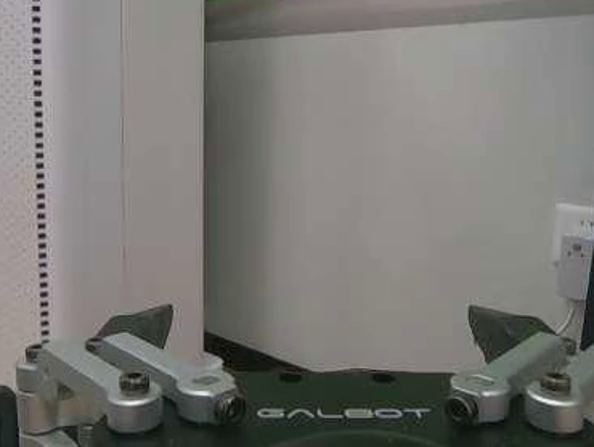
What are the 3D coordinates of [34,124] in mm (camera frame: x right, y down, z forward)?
(-350, -131, 822)

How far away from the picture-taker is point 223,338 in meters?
1.369

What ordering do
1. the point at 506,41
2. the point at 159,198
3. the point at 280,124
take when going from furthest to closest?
the point at 280,124, the point at 159,198, the point at 506,41

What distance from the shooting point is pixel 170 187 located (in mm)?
987

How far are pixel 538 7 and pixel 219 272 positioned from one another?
0.813 meters

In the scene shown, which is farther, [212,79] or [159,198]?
[212,79]

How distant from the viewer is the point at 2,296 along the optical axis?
934 mm

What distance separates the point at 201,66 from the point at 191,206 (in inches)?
8.96

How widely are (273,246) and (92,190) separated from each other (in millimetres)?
439

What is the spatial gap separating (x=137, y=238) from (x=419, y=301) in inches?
18.08

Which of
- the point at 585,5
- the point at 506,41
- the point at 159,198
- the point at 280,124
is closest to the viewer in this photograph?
the point at 585,5

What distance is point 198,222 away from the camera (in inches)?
41.09

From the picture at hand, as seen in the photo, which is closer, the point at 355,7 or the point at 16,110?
the point at 16,110

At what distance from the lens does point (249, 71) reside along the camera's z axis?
1.196 meters

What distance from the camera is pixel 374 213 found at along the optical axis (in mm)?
1064

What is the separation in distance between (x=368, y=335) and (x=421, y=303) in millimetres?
129

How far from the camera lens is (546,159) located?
86.5 cm

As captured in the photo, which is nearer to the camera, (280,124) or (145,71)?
(145,71)

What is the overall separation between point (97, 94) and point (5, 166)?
0.555 feet

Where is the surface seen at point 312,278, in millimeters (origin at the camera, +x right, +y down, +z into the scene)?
(26, 101, 1178)

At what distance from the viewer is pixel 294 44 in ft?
3.672

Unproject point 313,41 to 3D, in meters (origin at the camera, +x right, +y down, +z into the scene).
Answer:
(0.028, -0.321, 1.089)

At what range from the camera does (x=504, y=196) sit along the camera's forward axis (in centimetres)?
91.2
